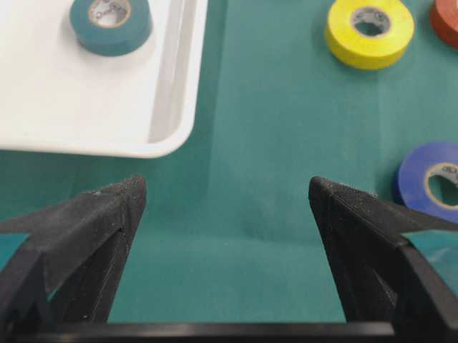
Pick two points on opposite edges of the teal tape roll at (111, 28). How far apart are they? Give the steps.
Real size: about 6.8 cm
Opposite edges: (73, 27), (152, 27)
Size in the image = 152 - 73 = 79 px
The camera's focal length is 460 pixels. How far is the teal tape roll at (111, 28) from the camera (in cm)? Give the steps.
Depth = focal length * real size / size in the image = 460 * 6.8 / 79 = 39.6 cm
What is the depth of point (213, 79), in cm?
39.6
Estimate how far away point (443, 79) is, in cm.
39.3
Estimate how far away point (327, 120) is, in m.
0.380
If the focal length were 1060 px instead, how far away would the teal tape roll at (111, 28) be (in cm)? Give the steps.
Depth = focal length * real size / size in the image = 1060 * 6.8 / 79 = 91.2 cm
